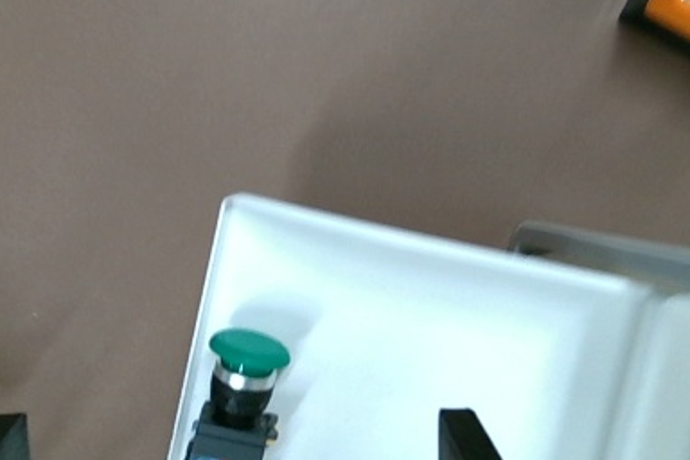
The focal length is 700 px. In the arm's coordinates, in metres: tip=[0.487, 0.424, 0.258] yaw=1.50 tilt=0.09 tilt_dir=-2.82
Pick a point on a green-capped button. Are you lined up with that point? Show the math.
Green-capped button: pixel (252, 354)
Going straight down, the gripper lands at: (266, 279)
Gap right in the picture ≈ -0.004 m
Gap up in the picture ≈ -0.026 m
Picture right, in the arm's axes = (cos(yaw), sin(yaw)) = (cos(1.50), sin(1.50)) = (0.071, 0.997)
Picture up, in the arm's axes = (-sin(yaw), cos(yaw)) = (-0.997, 0.071)
Move = gap right · picture right + gap up · picture up = -0.004 · (0.071, 0.997) + (-0.026) · (-0.997, 0.071) = (0.026, -0.006) m
New position = tip + move = (0.487, 0.424) + (0.026, -0.006) = (0.513, 0.418) m
Distance to move = √(0.026² + (-0.006)²) = 0.027 m
Lined up (within 0.02 m)? 0.027 ≥ 0.02, so no
